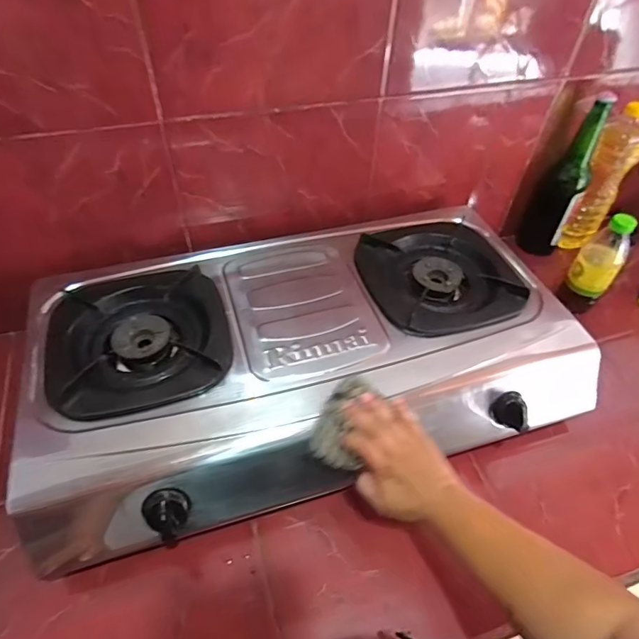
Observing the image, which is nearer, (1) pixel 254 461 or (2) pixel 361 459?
(2) pixel 361 459

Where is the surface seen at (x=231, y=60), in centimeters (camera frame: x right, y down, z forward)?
(-10.5, -30.7, 54.7)

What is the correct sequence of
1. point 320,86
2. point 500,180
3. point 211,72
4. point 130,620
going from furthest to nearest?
point 500,180 > point 320,86 > point 211,72 > point 130,620

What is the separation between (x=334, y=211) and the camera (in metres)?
0.76

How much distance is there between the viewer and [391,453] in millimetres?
468

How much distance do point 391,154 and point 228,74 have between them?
0.28 m

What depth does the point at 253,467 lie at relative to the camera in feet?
1.82

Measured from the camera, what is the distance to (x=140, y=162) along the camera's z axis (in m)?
0.59

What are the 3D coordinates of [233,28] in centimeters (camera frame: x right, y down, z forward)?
(-9.8, -33.0, 52.5)

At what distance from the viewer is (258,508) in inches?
21.58

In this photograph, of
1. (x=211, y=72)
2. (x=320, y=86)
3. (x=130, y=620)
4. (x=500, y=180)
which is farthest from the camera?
(x=500, y=180)

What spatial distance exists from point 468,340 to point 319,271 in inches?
9.16

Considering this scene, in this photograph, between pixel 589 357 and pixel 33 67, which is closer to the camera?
pixel 33 67

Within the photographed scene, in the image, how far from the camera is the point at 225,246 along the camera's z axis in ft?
2.37

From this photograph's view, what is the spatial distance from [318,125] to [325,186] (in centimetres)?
10.0

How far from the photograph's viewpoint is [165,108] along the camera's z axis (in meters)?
0.56

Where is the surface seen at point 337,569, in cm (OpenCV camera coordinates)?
(2.0, 29.0, 50.2)

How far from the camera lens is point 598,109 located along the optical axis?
0.74 metres

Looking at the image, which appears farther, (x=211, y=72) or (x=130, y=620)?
(x=211, y=72)

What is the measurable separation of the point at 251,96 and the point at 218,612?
614mm

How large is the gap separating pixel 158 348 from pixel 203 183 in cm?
25.5

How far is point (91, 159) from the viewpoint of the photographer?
0.58 m

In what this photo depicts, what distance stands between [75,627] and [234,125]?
24.39 inches
